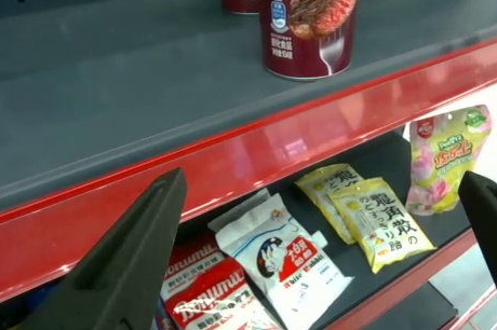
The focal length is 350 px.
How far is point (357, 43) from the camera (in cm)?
28.4
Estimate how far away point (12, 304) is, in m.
0.540
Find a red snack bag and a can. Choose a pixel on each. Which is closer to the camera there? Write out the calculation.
Red snack bag: pixel (218, 311), depth ≈ 53.1 cm
Can: pixel (307, 24), depth ≈ 22.1 cm
Depths: 22.1 < 53.1
Closer to the camera: can
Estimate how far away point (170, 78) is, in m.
0.254
